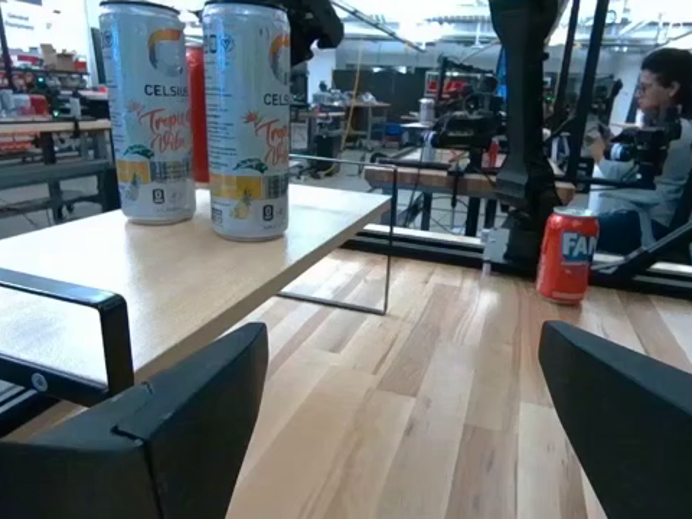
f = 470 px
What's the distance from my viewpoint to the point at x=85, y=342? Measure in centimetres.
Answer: 19.9 cm
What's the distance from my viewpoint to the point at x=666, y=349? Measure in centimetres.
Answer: 50.4 cm
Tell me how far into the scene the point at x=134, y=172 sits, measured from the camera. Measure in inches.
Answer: 14.0 in
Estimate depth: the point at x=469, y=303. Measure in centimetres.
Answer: 61.1 cm
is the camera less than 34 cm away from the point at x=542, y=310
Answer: no
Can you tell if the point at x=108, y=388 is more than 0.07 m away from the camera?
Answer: yes
